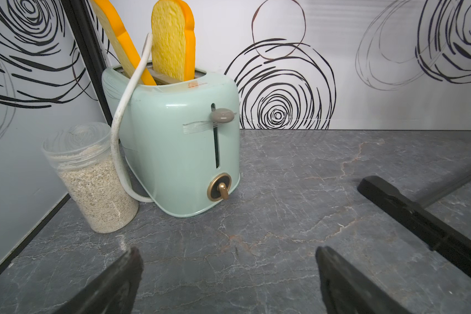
Is the plastic jar's pixel x-coordinate greater than half the image width?
1. no
2. yes
Answer: 1
With left and right reversed by mistake, which of the mint toaster or the plastic jar would be picked as 'the one on the left'?
1. the mint toaster
2. the plastic jar
Answer: 1
Seen from the wrist camera, if the arm fetches the mint toaster and brings it back to the gripper's starting point, is the trip out a move to the left?
1. yes
2. no
Answer: 1
